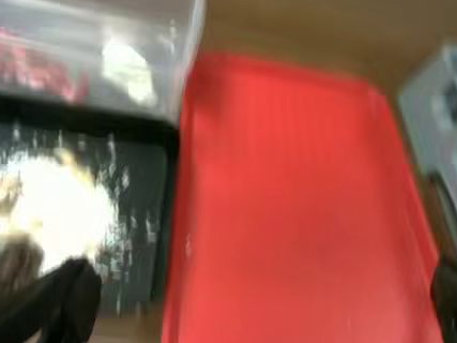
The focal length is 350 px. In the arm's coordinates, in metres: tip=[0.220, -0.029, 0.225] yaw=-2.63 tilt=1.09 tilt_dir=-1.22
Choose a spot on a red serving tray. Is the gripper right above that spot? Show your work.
Red serving tray: at (304, 251)
Where the gripper would land: below the image
Offset right in the image ≈ 0.115 m
Offset up in the image ≈ 0.096 m
Image right, in the arm's axes = (cos(yaw), sin(yaw)) = (cos(-2.63), sin(-2.63)) = (-0.872, -0.490)
Image up, in the arm's axes = (-sin(yaw), cos(yaw)) = (0.490, -0.872)
Move = offset right · image right + offset up · image up = 0.115 · (-0.872, -0.490) + 0.096 · (0.490, -0.872) = (-0.053, -0.140) m
Goal = tip + move = (0.220, -0.029) + (-0.053, -0.140) = (0.167, -0.169) m
Distance to move = √((-0.053)² + (-0.140)²) = 0.150 m
Lined up (within 0.02 m)? 0.150 ≥ 0.02, so no
